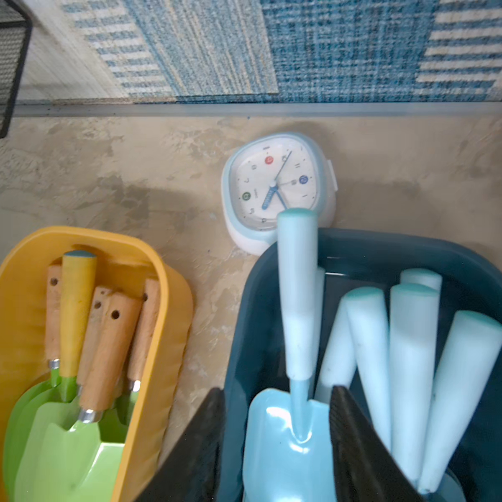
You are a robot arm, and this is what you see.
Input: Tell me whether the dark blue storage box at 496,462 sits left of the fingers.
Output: no
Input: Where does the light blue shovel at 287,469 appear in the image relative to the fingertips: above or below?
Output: below
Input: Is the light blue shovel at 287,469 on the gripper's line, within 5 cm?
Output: no
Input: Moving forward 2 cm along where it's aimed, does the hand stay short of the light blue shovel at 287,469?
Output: yes
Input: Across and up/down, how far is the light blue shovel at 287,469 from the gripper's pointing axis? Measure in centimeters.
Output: right 1 cm, then down 11 cm
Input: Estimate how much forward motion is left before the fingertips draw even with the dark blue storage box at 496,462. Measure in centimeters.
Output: 3 cm
